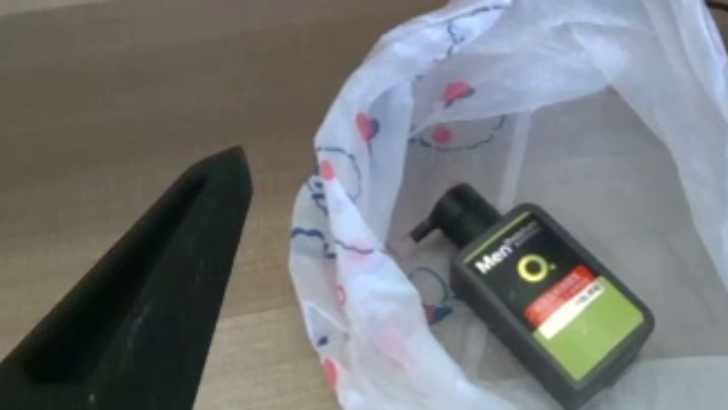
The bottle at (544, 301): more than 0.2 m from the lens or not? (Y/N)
Y
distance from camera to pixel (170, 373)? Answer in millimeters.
97 mm
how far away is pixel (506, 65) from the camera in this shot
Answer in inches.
17.7 in
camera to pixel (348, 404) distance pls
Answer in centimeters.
32.3 cm
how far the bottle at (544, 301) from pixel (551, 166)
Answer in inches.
4.2 in
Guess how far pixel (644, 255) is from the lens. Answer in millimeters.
403 mm
